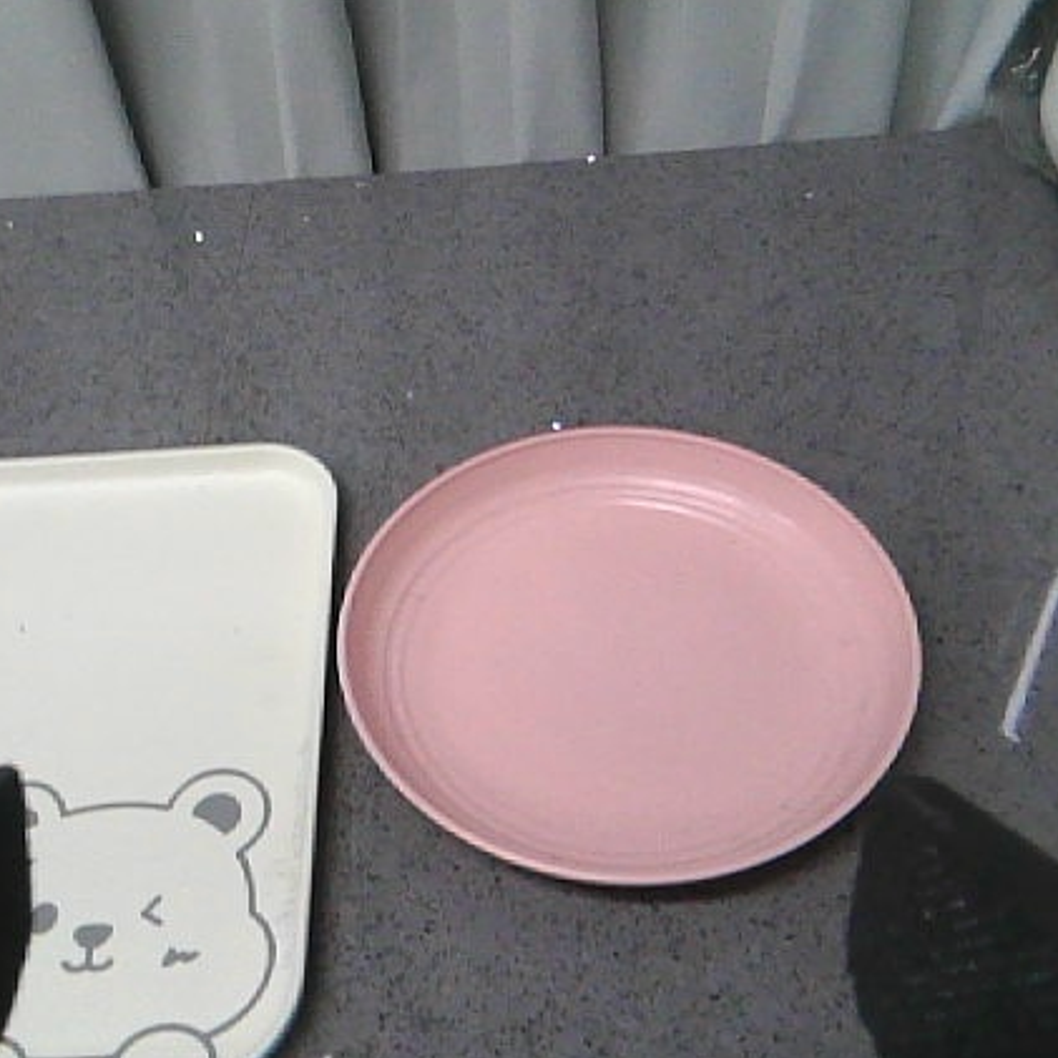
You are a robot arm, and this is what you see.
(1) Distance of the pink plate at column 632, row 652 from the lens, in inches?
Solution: I'd say 18 in.
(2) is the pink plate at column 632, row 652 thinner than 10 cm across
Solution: No
